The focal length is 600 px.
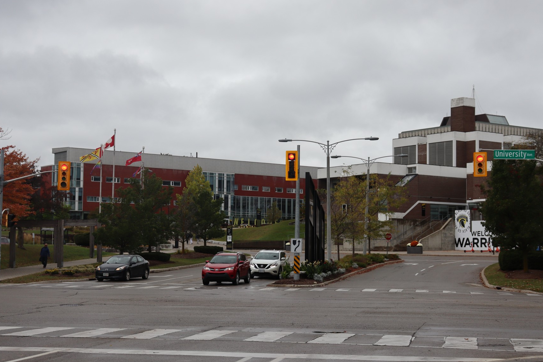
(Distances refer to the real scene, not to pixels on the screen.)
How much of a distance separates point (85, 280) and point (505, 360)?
2730 centimetres

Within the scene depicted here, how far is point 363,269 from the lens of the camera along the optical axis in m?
40.0

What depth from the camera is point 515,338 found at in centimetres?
1248

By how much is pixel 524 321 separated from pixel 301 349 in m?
7.26

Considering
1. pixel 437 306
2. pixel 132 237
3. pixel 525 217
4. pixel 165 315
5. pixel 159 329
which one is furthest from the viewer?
pixel 132 237

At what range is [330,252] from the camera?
35.9 meters

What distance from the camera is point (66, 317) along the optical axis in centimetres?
1550

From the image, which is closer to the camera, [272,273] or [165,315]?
[165,315]

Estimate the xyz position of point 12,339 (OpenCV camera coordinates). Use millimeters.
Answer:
(-5138, 3154, 11836)

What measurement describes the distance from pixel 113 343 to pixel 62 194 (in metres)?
58.0

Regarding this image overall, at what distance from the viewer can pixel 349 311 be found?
17.4 meters

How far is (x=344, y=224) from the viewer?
148 ft

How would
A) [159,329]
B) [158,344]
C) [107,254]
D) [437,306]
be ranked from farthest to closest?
[107,254], [437,306], [159,329], [158,344]

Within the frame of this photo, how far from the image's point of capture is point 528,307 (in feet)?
63.3

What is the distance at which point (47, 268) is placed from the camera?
131 ft

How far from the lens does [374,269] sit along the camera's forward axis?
138 ft

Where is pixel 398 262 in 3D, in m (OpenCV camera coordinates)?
(10.22, 6.59, 48.87)

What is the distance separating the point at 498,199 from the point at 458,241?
128 feet

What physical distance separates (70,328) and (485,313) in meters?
11.1

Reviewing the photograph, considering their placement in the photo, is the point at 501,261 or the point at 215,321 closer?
the point at 215,321

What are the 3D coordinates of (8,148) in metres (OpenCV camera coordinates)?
(-17.37, -2.12, 39.50)

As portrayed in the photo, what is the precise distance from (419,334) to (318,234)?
76.2 feet

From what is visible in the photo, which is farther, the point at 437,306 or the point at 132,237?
the point at 132,237
